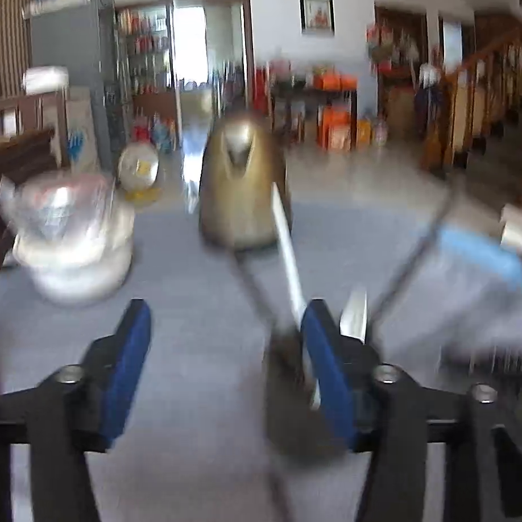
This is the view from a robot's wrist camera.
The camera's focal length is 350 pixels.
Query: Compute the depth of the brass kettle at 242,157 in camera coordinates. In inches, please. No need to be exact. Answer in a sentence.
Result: The brass kettle at 242,157 is at a depth of 20 in.
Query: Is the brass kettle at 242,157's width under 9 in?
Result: Yes.
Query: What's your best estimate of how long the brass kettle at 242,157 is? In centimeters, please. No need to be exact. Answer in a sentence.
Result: The estimated length of the brass kettle at 242,157 is 21 cm.
